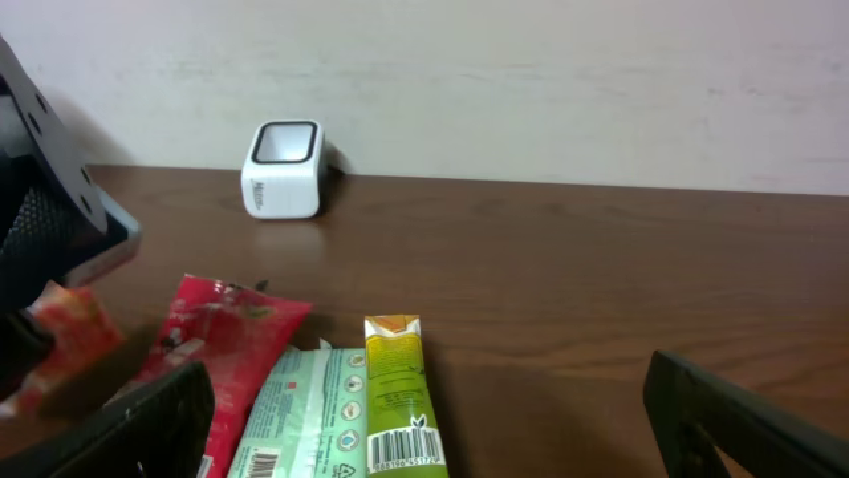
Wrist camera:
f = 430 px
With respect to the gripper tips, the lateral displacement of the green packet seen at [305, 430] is 67 mm to the left.
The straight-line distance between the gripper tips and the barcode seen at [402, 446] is 124 mm.
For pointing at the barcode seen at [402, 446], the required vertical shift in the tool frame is down.
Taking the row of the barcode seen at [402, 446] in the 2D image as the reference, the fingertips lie above it.
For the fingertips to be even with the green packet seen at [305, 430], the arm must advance 107 mm.
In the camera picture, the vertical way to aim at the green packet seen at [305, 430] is down.
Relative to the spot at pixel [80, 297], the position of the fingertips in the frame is lower.
